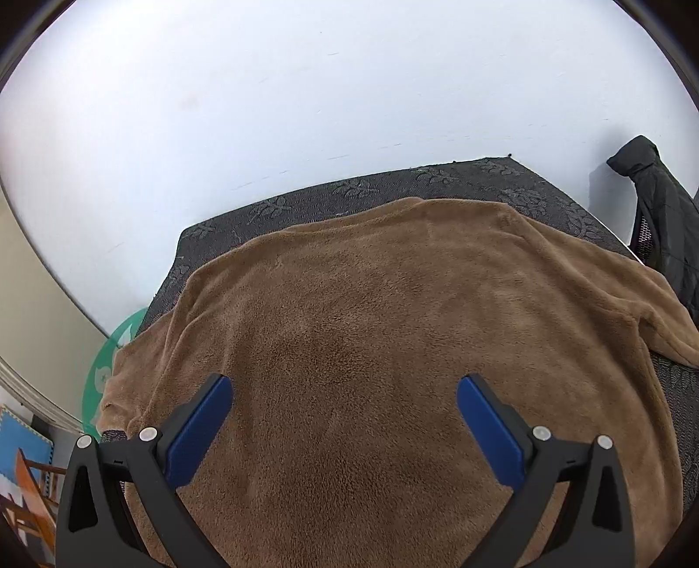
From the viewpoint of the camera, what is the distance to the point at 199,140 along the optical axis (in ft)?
1.396

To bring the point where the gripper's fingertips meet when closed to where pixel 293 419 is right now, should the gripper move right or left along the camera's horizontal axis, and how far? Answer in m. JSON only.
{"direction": "left", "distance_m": 0.039}

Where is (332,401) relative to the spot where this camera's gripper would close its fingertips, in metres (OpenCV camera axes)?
(-0.009, 0.045, 0.061)

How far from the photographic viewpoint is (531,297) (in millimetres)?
208

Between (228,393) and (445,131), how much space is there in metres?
0.590

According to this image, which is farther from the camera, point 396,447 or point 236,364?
point 236,364

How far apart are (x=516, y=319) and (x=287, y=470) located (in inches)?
8.69

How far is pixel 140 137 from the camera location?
14.87 inches

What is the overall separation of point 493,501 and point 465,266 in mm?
218

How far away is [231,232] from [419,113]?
437mm

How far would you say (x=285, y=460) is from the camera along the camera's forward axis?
0.534ft

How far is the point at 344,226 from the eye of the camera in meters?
0.343

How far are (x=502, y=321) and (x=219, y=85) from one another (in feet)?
1.954

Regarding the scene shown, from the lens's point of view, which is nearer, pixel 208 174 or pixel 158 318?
pixel 158 318

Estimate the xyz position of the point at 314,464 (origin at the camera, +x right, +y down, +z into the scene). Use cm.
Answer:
(-2.1, 11.6, 15.8)

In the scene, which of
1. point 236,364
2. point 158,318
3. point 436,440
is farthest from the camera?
point 158,318

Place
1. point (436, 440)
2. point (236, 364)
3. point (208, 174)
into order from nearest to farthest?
point (436, 440) → point (236, 364) → point (208, 174)

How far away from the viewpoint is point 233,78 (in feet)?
1.160

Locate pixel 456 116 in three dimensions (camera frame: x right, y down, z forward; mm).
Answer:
(235, -378, 435)

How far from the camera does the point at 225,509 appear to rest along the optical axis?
137 mm

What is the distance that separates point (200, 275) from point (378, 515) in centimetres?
33.9

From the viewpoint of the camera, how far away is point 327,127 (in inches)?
17.68

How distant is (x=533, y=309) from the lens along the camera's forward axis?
200 millimetres

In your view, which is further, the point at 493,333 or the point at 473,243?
the point at 473,243

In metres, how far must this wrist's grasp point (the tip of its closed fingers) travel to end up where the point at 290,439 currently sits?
0.092

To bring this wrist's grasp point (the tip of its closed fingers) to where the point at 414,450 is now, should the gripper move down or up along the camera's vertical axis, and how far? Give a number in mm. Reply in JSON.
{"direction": "down", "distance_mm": 67}

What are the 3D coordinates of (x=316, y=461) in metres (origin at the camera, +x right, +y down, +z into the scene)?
(-0.020, 0.114, 0.160)
